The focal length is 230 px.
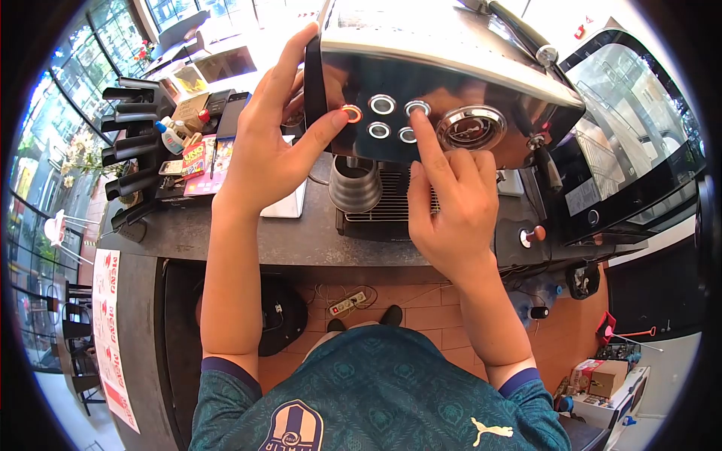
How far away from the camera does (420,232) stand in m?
0.201

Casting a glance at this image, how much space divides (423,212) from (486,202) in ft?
0.186

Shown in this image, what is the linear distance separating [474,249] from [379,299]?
1.220 metres

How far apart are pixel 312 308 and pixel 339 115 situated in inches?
50.76

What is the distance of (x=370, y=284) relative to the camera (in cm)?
136.5

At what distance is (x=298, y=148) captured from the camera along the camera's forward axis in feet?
0.565

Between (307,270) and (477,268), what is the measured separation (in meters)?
1.227

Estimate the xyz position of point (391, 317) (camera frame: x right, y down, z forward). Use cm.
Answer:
(18.3, 50.1, 132.4)

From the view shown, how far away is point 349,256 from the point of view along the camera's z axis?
57.4cm

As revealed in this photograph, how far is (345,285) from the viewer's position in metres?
1.369

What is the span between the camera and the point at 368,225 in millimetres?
484

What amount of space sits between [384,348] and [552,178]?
32.6 cm

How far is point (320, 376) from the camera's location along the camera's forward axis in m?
0.242

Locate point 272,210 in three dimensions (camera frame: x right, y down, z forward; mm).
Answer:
(-217, -61, 540)

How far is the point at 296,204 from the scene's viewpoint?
0.553 meters

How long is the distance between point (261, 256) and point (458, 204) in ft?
1.701

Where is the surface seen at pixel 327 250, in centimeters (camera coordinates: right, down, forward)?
(-8.3, 4.1, 57.7)

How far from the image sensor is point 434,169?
0.167 metres
